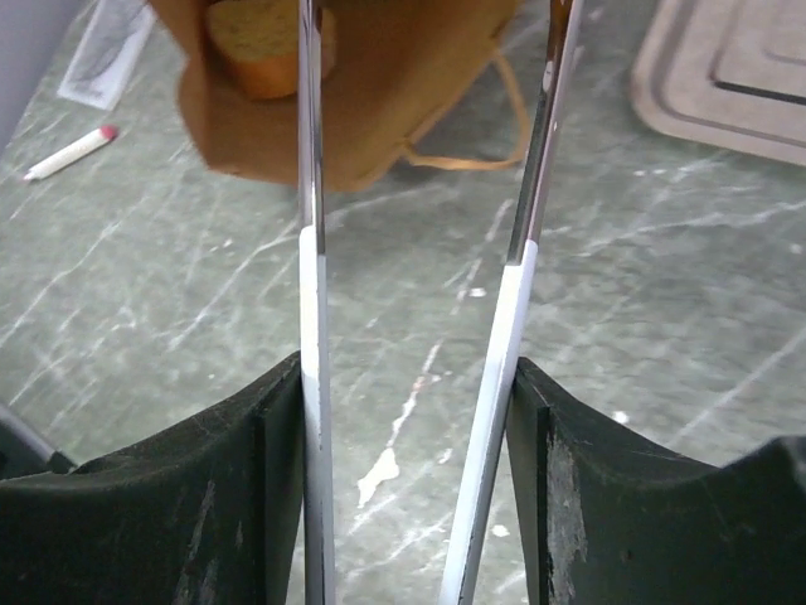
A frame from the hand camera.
From the end effector fingertips to the bag at column 418, row 44 it is 29cm.
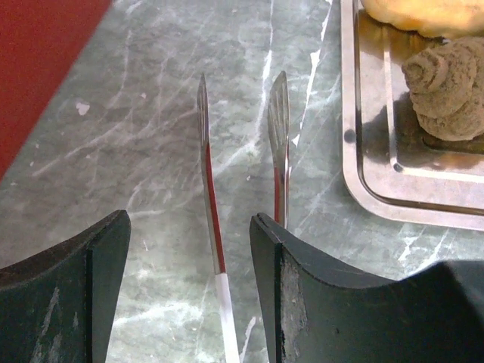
From the end effector fingertips to the silver tray at column 421, row 179 it is 20cm.
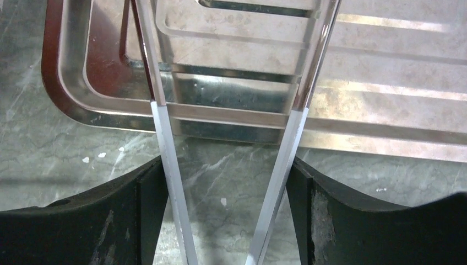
From the end effector fingertips to the silver tray at column 388, row 109 it is 11cm.
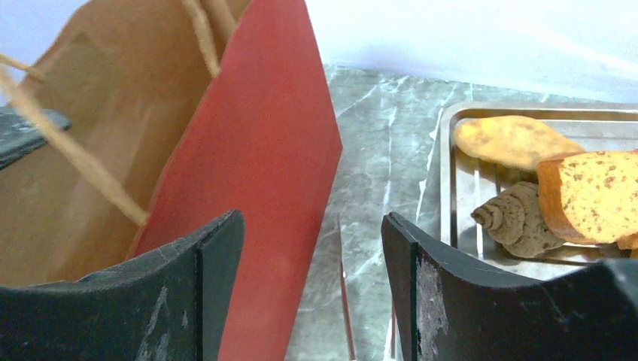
From the end effector fingertips to the silver metal tray at column 599, row 124 it is 42cm.
